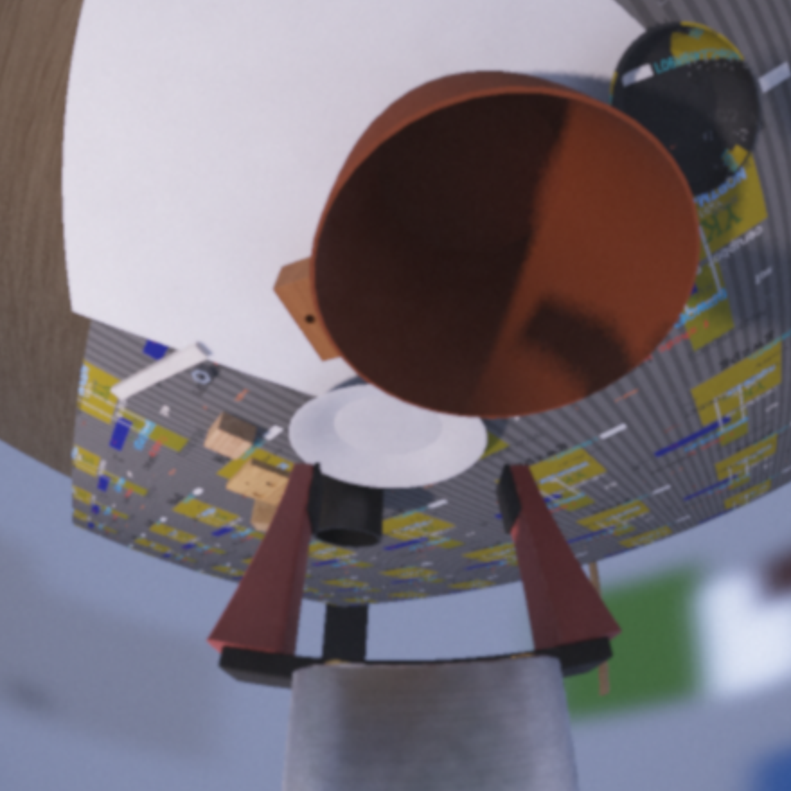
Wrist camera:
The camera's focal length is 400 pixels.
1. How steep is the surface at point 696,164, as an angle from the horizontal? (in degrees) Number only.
42
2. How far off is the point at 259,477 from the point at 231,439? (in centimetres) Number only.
11.0
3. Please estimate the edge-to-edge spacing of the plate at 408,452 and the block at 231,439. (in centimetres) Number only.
4.6
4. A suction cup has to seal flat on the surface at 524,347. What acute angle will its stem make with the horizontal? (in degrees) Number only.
3
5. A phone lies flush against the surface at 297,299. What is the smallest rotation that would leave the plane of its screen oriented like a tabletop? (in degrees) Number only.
0
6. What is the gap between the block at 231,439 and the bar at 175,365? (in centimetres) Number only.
7.1
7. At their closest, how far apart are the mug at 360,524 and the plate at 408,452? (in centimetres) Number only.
1.5
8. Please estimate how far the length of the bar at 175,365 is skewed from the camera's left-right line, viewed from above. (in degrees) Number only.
25
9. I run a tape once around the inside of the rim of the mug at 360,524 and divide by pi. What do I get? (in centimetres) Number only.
7.4
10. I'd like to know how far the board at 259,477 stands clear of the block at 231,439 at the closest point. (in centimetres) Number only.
3.3
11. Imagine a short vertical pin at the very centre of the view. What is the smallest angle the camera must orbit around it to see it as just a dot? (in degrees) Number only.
52
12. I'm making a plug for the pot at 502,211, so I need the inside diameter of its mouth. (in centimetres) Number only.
12.6
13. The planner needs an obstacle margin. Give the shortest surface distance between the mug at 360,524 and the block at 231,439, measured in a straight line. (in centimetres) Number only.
10.7
